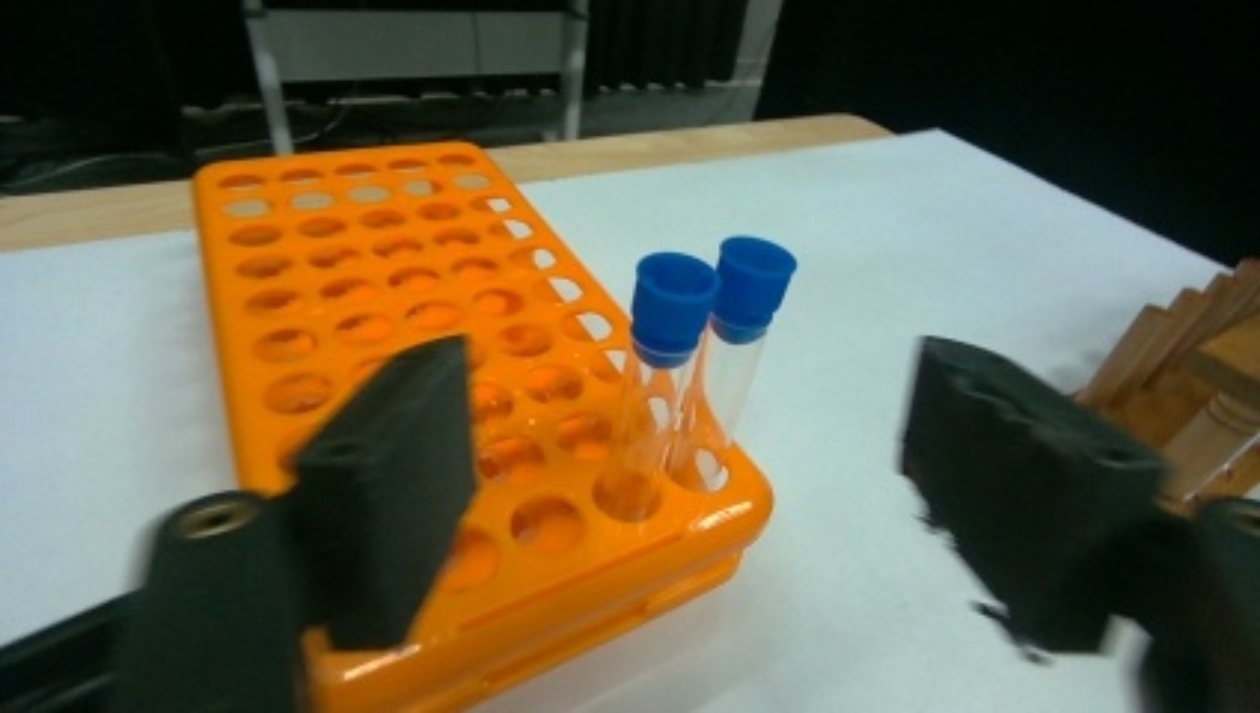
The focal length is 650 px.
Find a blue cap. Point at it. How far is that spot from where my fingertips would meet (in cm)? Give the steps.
Where the fingertips would meet: pixel (685, 400), depth ≈ 11.4 cm
Blue cap: pixel (676, 289), depth ≈ 12.8 cm
Forward = object depth - fingertip depth = 12.8 - 11.4 = 1.4 cm
Right of the fingertips ≈ -0.1 cm
Down from the fingertips ≈ -2.1 cm
Straight-line distance = √(forward² + right² + down²) = √(1.4² + (-0.1)² + (-2.1)²) = 2.5 cm
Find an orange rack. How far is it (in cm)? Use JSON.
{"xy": [381, 248], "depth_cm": 24.4}
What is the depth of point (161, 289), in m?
0.277
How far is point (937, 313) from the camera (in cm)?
35.1
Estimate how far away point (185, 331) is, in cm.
25.9
